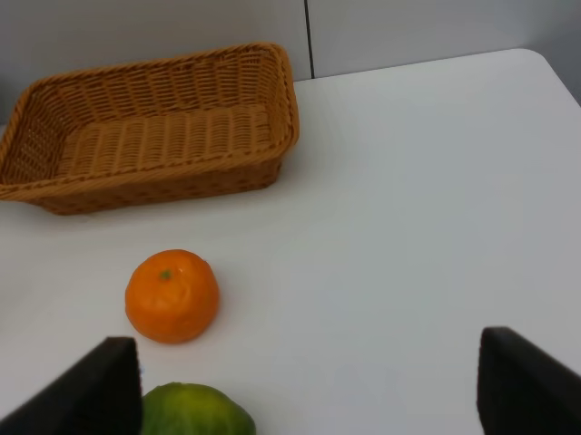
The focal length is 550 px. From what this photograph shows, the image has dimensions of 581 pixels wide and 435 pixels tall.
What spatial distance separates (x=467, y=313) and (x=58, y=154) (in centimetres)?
47.6

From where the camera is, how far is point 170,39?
25.63 inches

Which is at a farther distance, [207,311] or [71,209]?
[71,209]

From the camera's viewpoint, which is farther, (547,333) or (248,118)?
(248,118)

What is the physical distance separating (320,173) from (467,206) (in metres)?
0.148

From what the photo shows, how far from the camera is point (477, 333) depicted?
0.417m

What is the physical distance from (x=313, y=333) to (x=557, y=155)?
306mm

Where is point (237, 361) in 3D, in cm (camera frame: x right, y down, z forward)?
(-4.1, 10.8, 42.5)

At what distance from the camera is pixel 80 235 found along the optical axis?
0.540 metres

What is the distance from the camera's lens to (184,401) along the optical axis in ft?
1.083

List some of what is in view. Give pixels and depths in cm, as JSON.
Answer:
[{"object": "green citrus", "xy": [196, 410], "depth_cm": 32.5}, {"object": "tan basket", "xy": [146, 136], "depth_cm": 64.0}, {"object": "orange", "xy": [172, 296], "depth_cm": 40.8}, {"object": "white table", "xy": [427, 208], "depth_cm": 51.0}]

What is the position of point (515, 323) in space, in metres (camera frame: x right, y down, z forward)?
(0.171, 0.077, 0.419)

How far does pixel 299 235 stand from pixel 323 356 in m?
0.128

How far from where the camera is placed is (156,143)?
628 millimetres

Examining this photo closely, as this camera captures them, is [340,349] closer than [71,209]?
Yes

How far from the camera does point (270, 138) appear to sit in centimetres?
60.5

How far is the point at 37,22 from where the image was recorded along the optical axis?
0.626m

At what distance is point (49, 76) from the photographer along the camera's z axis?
2.068 ft
